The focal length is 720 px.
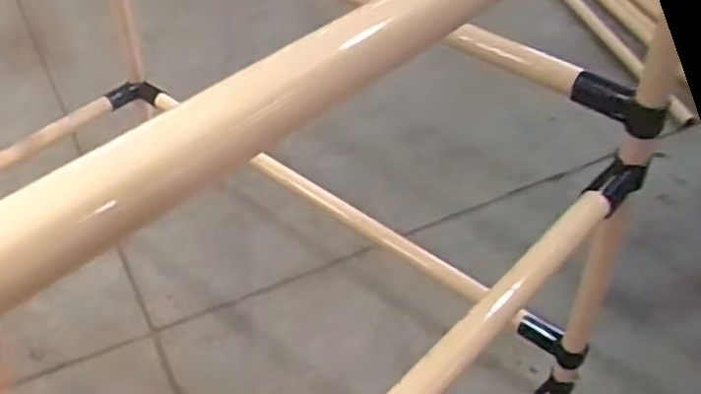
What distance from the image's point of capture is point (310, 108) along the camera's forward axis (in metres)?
0.265

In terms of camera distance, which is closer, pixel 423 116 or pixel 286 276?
pixel 286 276

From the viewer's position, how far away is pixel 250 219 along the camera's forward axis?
132.2 cm

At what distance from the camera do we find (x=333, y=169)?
1.572m

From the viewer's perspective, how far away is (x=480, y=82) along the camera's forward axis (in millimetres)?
1841

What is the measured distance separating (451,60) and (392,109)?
206 mm

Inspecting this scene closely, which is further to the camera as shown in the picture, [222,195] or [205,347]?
[222,195]

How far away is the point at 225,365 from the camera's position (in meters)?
1.144

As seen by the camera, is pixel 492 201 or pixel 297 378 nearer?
pixel 297 378

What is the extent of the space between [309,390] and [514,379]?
354mm

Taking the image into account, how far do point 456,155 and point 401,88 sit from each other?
11.47 inches

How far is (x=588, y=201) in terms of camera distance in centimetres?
68.8

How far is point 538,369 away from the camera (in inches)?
45.06

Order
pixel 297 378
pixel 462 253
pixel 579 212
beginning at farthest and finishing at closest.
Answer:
1. pixel 462 253
2. pixel 297 378
3. pixel 579 212

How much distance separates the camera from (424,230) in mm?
1533

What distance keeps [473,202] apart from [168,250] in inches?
27.23

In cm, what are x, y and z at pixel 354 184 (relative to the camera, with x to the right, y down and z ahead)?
(1.0, -2.8, 165.4)

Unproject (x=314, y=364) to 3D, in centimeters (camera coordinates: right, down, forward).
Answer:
(-5.6, 26.0, 111.6)

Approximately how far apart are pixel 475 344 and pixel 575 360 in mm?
493

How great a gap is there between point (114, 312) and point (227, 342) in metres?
0.219

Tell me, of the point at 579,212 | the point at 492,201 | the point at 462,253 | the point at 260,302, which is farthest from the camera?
the point at 492,201

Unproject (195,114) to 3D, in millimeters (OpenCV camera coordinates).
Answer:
(-50, -27, 234)

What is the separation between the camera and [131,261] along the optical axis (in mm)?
1339
